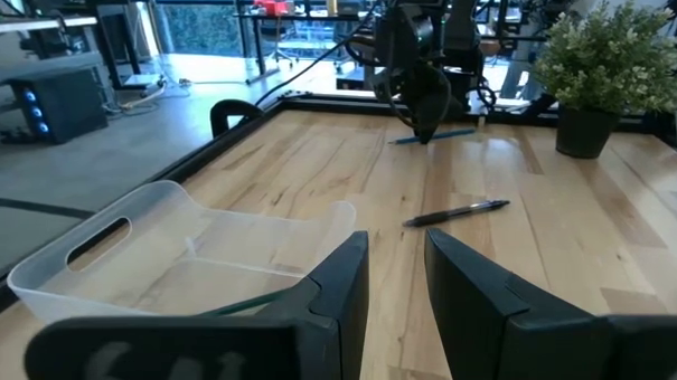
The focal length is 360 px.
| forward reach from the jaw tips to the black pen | 28 cm |
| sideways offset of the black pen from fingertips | right 7 cm |
